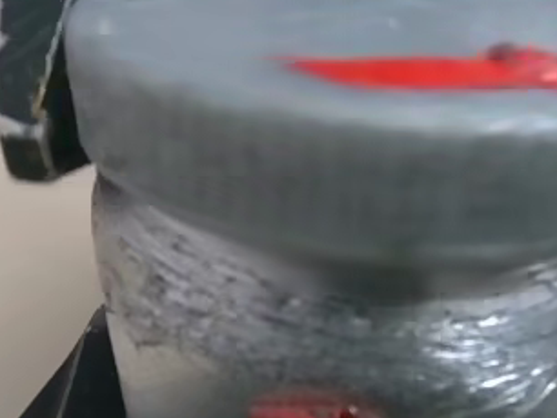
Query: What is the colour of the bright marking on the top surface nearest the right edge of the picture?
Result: Red.
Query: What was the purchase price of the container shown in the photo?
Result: Cannot be determined from the photo.
Query: From the camera, how far is the spot at (514,349) (cm)? No need to be exact. Digits only.
Result: 5
Query: how far between the jar located at (384,375) and the spot at (514,349)
Use cm. No need to be exact. Digits only.
Result: 1
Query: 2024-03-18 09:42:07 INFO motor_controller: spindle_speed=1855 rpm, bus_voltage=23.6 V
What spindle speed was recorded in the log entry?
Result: The recorded spindle speed was 1855 rpm.
Query: Please compute the straight-line distance between the spot at (364,315) and the spot at (483,357). Use cm. No need to be exact. Digits only.
Result: 1
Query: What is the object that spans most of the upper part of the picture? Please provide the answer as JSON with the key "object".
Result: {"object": "lid"}
